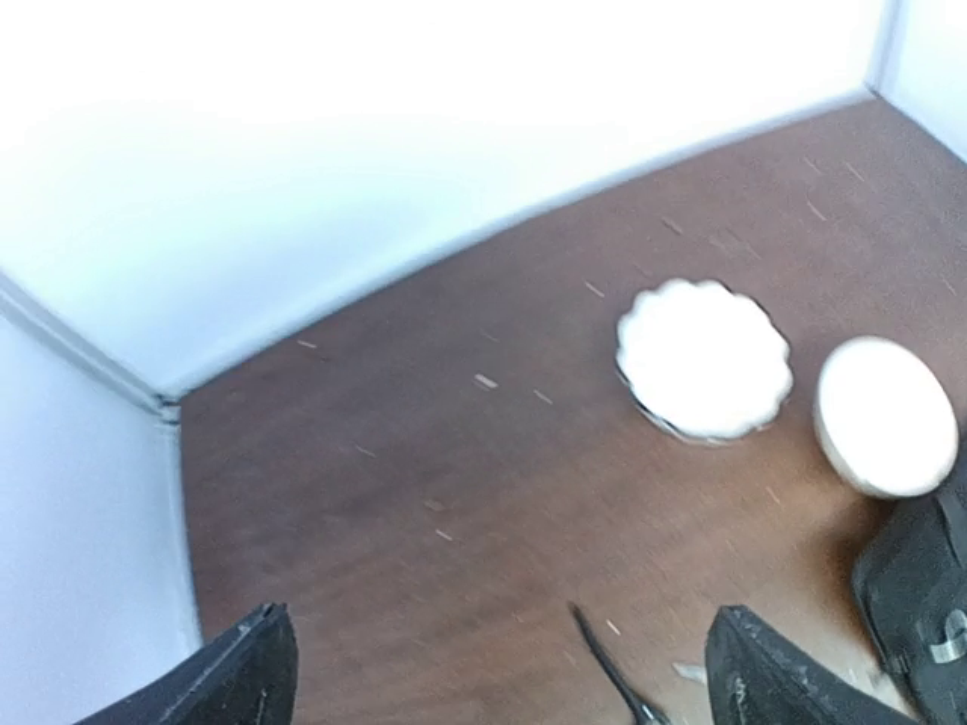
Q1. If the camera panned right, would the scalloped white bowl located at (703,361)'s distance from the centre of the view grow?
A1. no

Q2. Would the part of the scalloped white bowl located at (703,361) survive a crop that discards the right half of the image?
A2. no

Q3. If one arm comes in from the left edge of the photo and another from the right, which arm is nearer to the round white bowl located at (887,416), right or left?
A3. right

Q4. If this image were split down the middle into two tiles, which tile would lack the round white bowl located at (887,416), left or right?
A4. left

